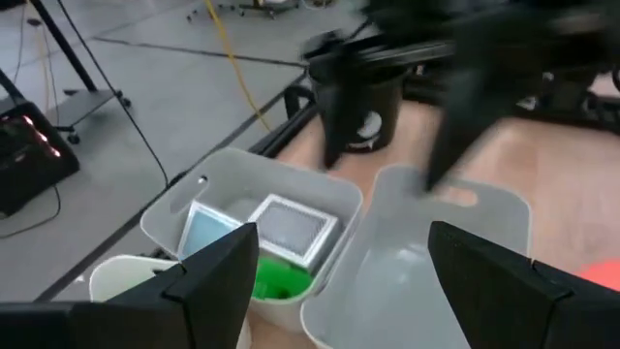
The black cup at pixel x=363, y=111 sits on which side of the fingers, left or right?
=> right
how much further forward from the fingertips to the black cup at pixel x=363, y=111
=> about 131 millimeters
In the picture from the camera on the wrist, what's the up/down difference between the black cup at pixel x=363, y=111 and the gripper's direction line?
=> up 23 millimeters
